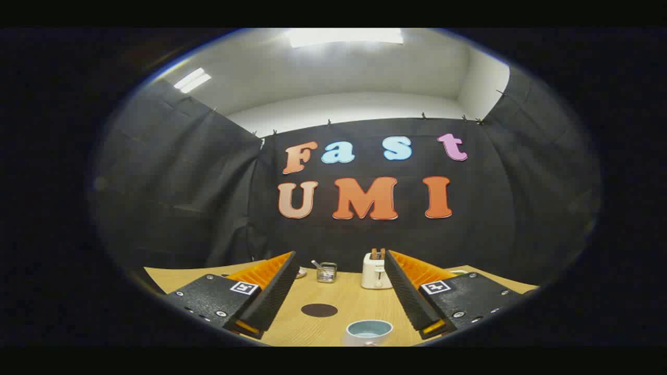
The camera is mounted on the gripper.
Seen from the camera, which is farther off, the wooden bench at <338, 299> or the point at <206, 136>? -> the point at <206, 136>
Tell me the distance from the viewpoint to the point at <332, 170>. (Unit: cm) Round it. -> 116 centimeters
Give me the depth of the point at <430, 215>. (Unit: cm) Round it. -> 87 centimeters
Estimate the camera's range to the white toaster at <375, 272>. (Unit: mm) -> 558 millimeters
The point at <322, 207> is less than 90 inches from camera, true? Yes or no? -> yes
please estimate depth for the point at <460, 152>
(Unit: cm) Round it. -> 88 centimeters
